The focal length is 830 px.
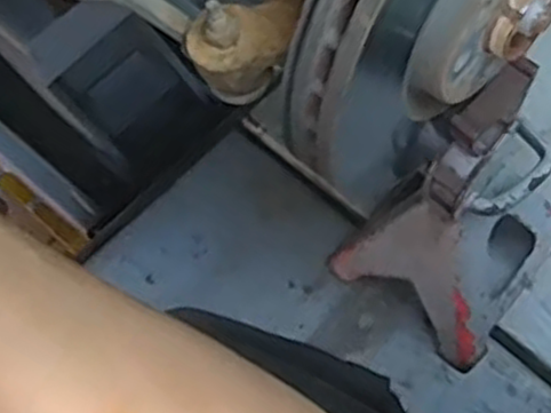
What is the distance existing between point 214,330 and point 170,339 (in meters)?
0.121

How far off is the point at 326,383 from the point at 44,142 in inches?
32.11

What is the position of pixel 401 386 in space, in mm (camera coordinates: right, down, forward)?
(119, 168, 775)

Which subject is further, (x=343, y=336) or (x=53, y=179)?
(x=53, y=179)

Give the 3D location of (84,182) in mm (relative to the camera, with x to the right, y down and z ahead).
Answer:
(-241, -31, 1111)

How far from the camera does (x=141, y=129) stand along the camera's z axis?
3.640 feet

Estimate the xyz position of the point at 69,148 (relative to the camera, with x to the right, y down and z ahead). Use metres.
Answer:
(-0.264, -0.076, 1.128)

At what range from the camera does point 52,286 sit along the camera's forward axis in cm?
26.1

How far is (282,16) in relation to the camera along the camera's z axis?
444 mm

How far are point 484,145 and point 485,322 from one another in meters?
0.206

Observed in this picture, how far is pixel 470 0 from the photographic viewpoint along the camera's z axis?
420 mm

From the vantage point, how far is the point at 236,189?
0.870 m

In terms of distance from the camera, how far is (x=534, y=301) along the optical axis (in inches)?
30.74

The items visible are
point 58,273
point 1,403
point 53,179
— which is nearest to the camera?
point 1,403

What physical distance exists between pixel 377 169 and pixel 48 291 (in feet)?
2.190

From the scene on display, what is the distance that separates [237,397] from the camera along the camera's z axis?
279 mm

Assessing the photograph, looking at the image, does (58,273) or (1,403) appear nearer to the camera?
(1,403)

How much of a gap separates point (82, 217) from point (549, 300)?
599mm

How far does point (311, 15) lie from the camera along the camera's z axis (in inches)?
14.82

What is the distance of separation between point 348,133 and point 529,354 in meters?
0.295

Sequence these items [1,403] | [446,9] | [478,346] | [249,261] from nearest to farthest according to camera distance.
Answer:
1. [1,403]
2. [446,9]
3. [478,346]
4. [249,261]

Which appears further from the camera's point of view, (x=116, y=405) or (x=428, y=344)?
(x=428, y=344)

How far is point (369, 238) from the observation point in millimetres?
751
